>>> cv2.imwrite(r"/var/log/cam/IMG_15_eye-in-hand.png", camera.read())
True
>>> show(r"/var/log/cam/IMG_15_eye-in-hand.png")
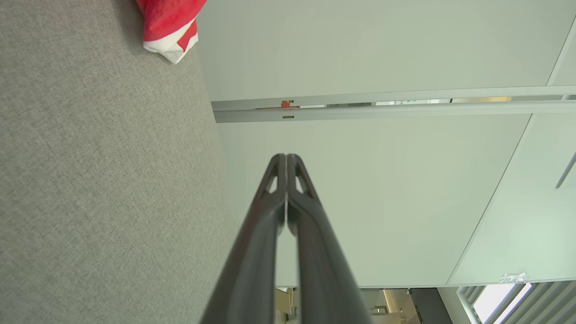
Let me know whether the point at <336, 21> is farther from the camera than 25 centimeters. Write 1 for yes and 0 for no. 1
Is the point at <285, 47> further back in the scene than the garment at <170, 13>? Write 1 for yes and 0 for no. 1
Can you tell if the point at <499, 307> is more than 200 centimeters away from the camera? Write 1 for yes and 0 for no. 1
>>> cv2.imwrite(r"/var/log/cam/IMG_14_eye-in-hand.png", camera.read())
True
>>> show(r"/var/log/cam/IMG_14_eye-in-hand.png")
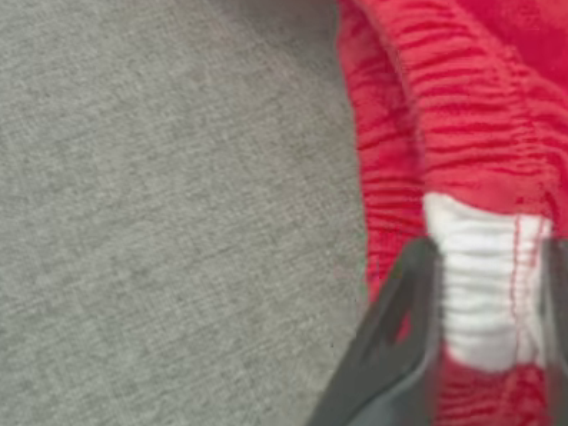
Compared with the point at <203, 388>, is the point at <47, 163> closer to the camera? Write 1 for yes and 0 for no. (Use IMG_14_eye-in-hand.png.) 0
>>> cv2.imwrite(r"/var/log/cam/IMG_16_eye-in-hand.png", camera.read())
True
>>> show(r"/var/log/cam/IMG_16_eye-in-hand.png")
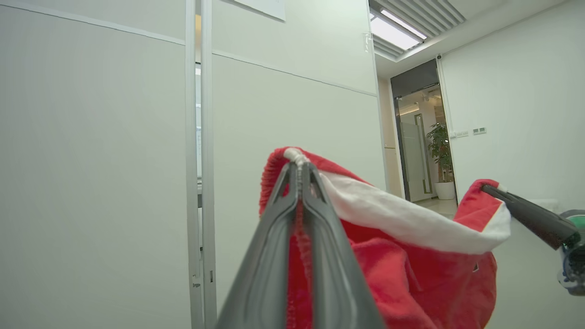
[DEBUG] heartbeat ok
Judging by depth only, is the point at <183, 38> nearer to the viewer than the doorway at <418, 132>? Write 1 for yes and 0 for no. 1
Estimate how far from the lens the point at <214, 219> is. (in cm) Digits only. 73.2
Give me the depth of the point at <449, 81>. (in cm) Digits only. 335.8
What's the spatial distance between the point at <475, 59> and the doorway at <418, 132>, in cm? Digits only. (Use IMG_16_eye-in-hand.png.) 132.4
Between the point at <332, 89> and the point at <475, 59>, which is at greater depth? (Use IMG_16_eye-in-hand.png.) point at <475, 59>
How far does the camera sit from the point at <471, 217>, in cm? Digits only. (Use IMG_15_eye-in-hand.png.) 100.2
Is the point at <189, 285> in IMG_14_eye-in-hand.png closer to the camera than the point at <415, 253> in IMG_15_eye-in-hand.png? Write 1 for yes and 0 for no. 1
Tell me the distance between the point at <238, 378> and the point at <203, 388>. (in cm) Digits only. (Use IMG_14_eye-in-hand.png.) 0.6
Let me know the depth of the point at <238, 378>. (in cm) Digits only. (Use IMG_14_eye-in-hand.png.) 12.4
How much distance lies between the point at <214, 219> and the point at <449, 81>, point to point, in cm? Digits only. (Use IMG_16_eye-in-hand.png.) 396.6
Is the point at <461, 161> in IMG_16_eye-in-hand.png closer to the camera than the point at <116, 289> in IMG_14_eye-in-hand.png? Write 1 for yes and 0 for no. 0
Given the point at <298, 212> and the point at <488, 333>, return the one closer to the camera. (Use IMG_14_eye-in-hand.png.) point at <488, 333>
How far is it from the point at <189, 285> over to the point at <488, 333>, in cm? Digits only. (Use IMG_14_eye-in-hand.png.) 6.1
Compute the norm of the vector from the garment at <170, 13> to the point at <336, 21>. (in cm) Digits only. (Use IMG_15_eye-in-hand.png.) 51.9
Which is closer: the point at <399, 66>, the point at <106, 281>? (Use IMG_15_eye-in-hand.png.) point at <106, 281>
